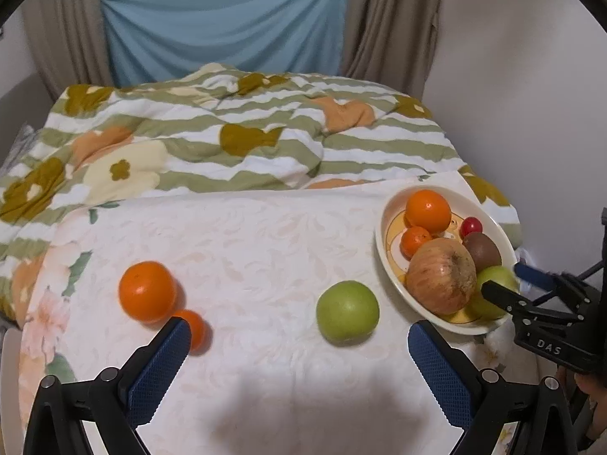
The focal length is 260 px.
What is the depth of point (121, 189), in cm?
55.3
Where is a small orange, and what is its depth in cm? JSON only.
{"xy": [147, 289], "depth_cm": 19.1}
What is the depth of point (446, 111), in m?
0.93
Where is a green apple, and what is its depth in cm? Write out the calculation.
Position in the image: (348, 310)
Edges: (316, 315), (378, 307)
Size in pixels = sqrt((378 - 316)^2 + (315 - 307)^2) = 63 px
Physical size ≈ 5.1 cm
Depth = focal length * physical size / size in pixels = 260 * 5.1 / 63 = 21.0 cm
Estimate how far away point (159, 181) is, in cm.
58.2
